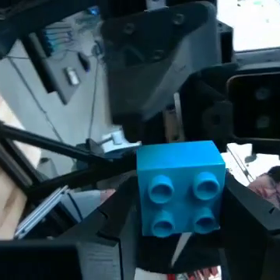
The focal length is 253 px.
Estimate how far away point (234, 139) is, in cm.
16.5
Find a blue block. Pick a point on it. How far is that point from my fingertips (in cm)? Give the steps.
Where the fingertips would meet: at (175, 186), depth: about 11.0 cm
Blue block: at (179, 191), depth: about 8.8 cm
Ahead = object depth - fingertip depth = 8.8 - 11.0 = -2.2 cm
Right of the fingertips: about -0.1 cm
Down from the fingertips: about -0.2 cm
Straight-line distance = sqrt(ahead^2 + right^2 + down^2) = sqrt((-2.2)^2 + (-0.1)^2 + (-0.2)^2) = 2.2 cm
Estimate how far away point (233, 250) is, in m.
0.080
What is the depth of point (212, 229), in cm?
9.3
